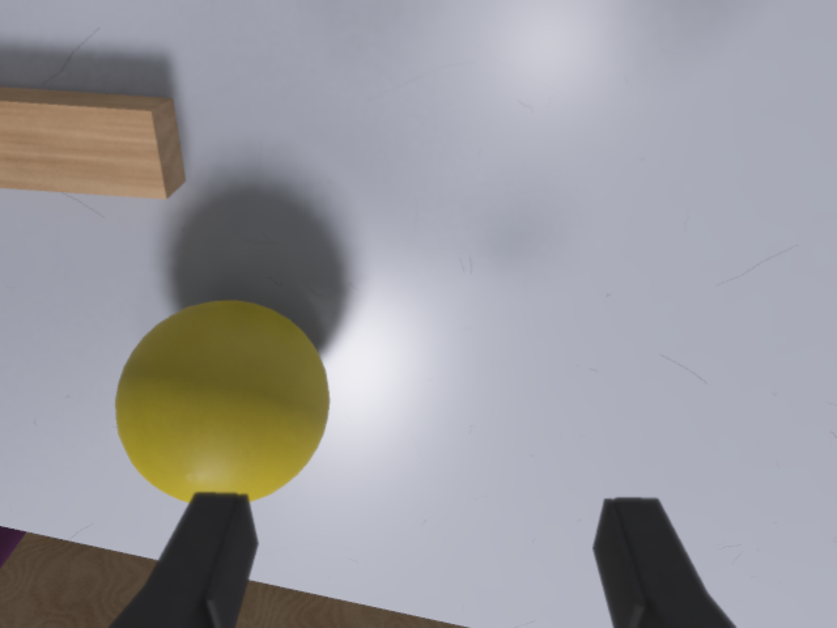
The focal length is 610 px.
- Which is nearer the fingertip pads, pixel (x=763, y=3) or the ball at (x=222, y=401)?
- Looking at pixel (x=763, y=3) and the ball at (x=222, y=401), the one closer to the robot's fingers is the ball at (x=222, y=401).
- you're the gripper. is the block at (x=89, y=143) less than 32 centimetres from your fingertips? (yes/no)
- yes
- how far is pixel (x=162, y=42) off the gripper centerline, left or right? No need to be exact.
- I need to move sideways to line up with pixel (x=162, y=42), and the move is 8 centimetres left.
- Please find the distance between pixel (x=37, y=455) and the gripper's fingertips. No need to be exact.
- The distance separating pixel (x=37, y=455) from the fingertips is 22 centimetres.
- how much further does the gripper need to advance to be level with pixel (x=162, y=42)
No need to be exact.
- Measured along the approach axis, the fingertips are short of pixel (x=162, y=42) by 11 centimetres.
